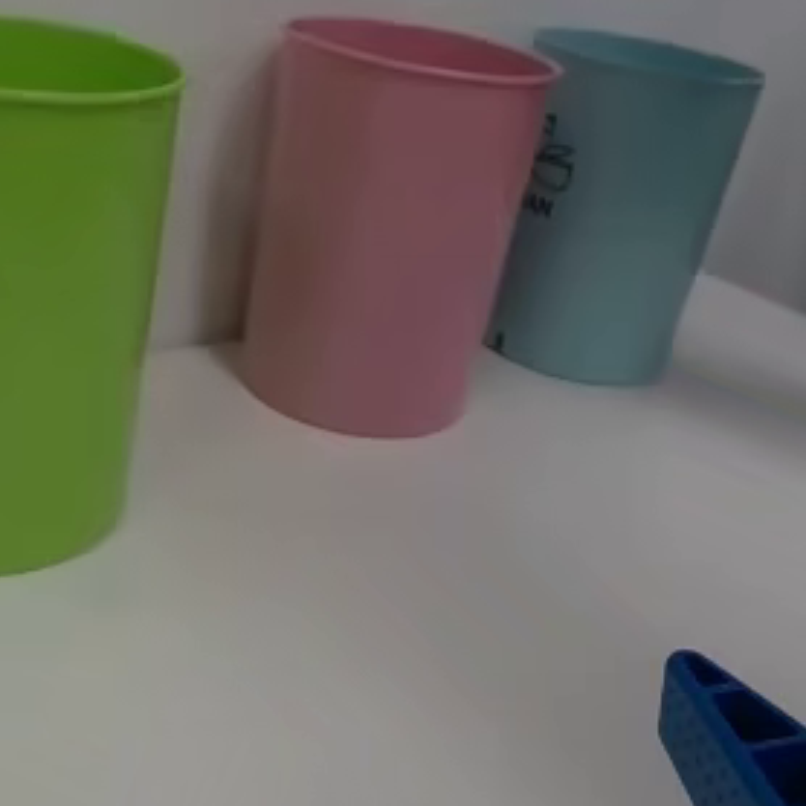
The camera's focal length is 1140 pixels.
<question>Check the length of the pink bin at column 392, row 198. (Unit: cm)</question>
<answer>24.5 cm</answer>
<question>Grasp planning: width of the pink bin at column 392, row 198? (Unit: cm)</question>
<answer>13.8 cm</answer>
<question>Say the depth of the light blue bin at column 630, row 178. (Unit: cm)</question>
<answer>68.7 cm</answer>
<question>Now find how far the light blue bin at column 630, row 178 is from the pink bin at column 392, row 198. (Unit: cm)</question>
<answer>19.1 cm</answer>
